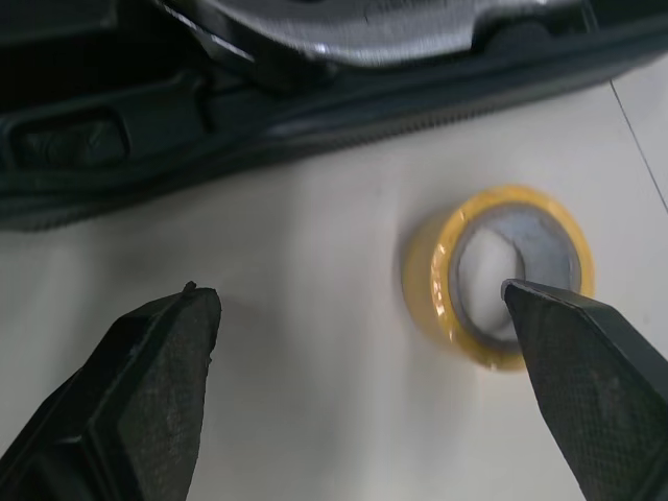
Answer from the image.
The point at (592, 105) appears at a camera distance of 13.8 cm.
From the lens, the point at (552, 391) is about 7.9 cm away.
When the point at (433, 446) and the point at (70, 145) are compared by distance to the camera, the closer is the point at (70, 145).
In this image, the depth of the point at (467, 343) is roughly 10.0 cm.
